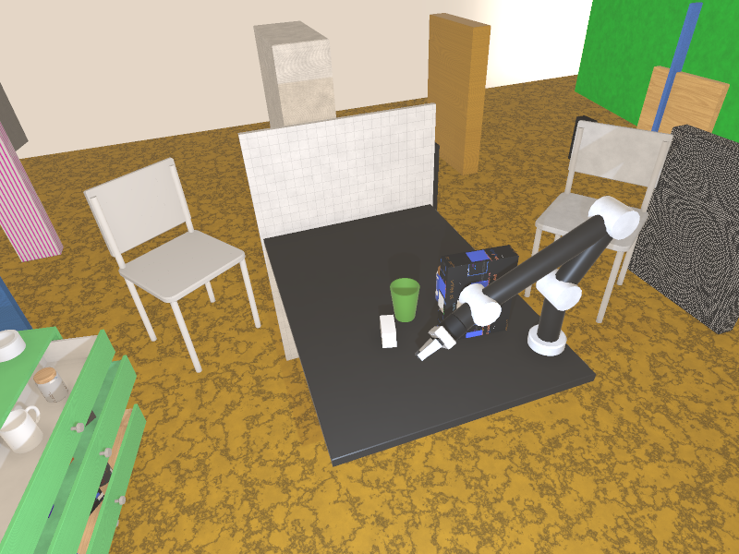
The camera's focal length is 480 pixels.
- I want to know how far the block located at (388, 331) is from the camera. In centimetres, please. No need to be exact.
- I'd estimate 136 centimeters.
- Kindly provide the distance between the cup located at (405, 303) and the block located at (388, 331). In centimetres, please. No need to be exact.
- Roughly 11 centimeters.
- Which is nearer in depth, the cup located at (405, 303) or the spot at pixel (119, 444)?
- Pretty sure it's the cup located at (405, 303).
